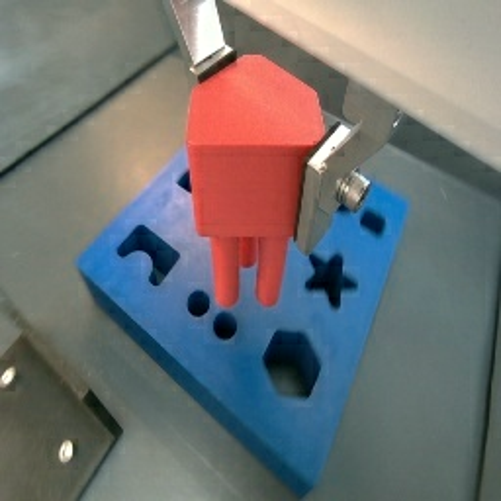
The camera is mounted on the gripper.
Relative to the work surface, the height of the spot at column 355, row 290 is 0.044 m.
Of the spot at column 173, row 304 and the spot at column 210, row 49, the spot at column 173, row 304 is lower.
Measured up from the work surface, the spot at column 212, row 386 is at 0.050 m.
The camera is 0.267 m above the work surface.
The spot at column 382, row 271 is 0.049 m above the work surface.
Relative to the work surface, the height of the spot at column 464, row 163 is 0.021 m.
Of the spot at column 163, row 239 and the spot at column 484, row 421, the spot at column 484, row 421 is lower.
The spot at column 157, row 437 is 0.000 m above the work surface.
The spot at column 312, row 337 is 0.050 m above the work surface.
